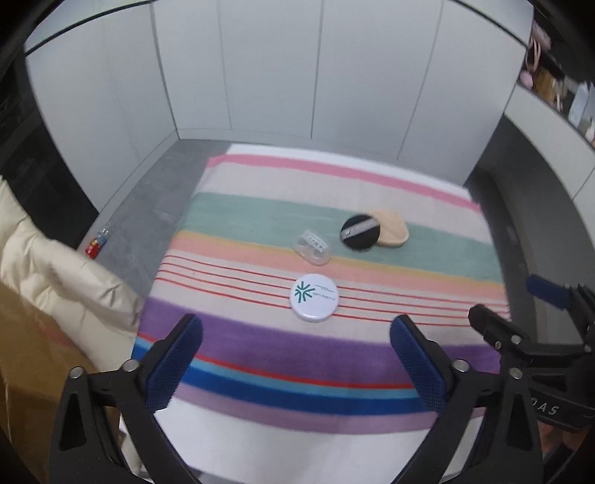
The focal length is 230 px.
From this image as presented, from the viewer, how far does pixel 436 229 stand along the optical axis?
13.18 inches

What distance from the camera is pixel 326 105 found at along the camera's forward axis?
91.7cm

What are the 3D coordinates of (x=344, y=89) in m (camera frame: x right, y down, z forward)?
(0.218, -0.730, 0.822)

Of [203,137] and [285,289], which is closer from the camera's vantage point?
[285,289]

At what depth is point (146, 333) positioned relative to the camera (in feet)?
0.75

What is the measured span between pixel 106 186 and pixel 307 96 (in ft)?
3.57

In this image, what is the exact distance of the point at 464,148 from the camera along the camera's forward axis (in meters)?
0.84

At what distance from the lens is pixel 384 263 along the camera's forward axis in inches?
11.72

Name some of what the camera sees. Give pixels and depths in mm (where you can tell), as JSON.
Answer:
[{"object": "white round compact", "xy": [314, 296], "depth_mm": 253}, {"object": "clear plastic case", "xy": [312, 248]}, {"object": "striped cloth", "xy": [260, 346], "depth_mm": 236}, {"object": "black round puff", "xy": [360, 231], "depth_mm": 298}, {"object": "cream padded jacket", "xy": [56, 275]}, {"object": "beige puff", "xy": [393, 228], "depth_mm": 308}]

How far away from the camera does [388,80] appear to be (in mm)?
722

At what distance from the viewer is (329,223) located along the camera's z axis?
33.0 centimetres

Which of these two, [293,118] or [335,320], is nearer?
[335,320]

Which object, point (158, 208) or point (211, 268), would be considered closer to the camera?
point (211, 268)

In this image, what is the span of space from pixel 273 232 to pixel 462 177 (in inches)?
48.36

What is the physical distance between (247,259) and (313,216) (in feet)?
0.38

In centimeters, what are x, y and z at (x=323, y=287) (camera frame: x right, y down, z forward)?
(3.2, 4.2, 25.8)

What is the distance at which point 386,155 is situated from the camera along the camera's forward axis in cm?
105.4

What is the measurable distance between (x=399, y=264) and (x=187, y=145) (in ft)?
4.61
